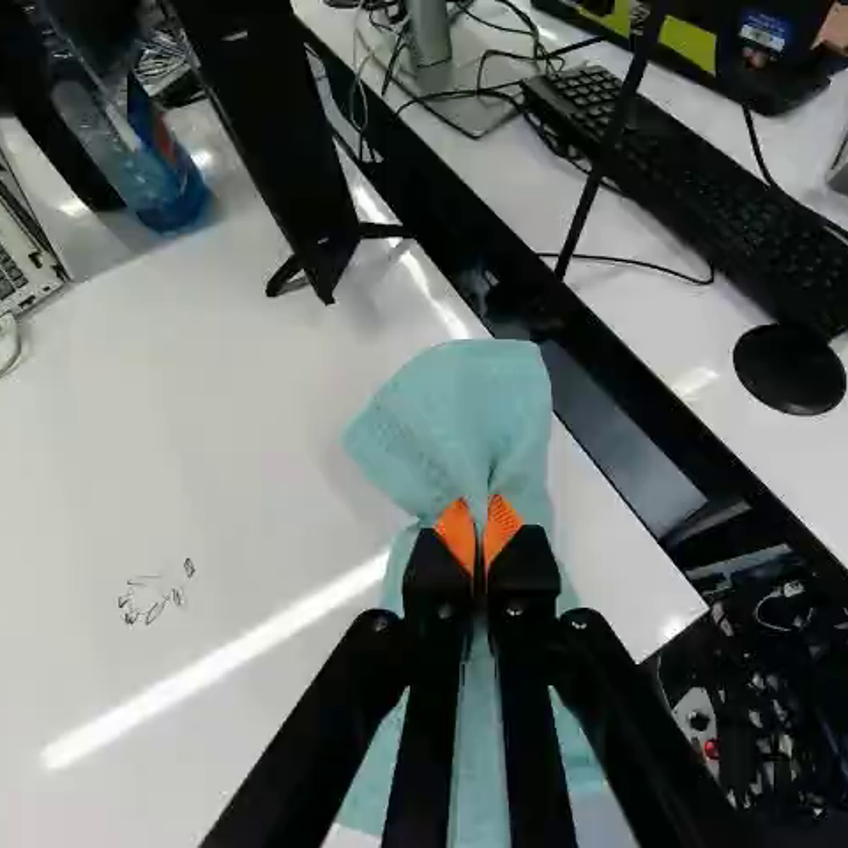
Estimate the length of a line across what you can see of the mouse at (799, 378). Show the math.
Real size ≈ 8.9 cm
Edge pixels: (751, 331), (830, 409)
Size in pixels = √((830 − 751)² + (409 − 331)²) = 111 px
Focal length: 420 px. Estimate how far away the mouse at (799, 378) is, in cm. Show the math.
Depth = focal length × real size ÷ size in pixels = 420 × 8.9 ÷ 111 = 33.7 cm
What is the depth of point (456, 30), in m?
0.576
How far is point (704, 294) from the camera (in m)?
0.388
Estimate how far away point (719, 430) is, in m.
0.333
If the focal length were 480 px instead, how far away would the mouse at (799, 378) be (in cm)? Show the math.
Depth = focal length × real size ÷ size in pixels = 480 × 8.9 ÷ 111 = 38.5 cm
